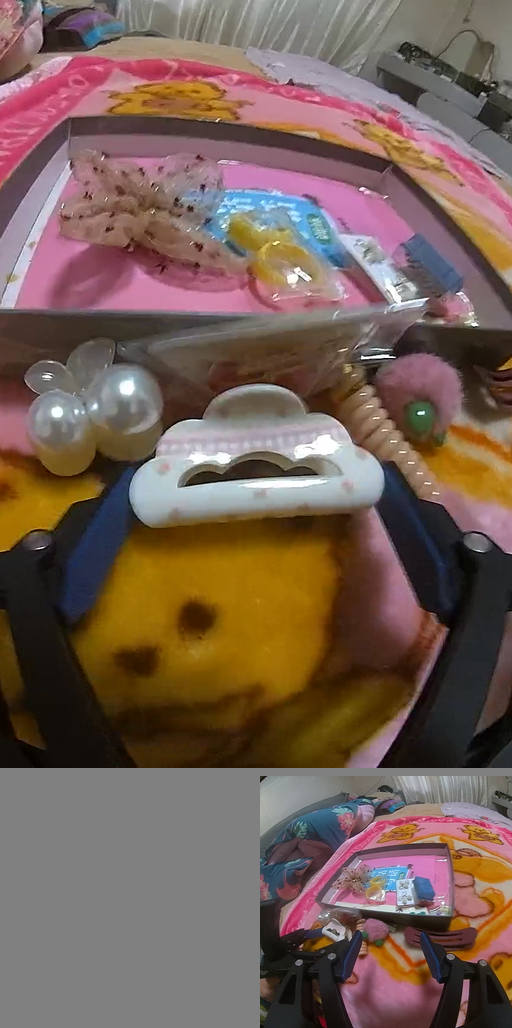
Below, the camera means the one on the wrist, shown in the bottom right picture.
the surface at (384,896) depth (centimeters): 23.3
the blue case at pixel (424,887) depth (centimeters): 18.9
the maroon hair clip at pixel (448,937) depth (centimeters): 14.7
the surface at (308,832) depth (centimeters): 40.2
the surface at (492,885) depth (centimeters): 17.6
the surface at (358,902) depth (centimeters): 26.2
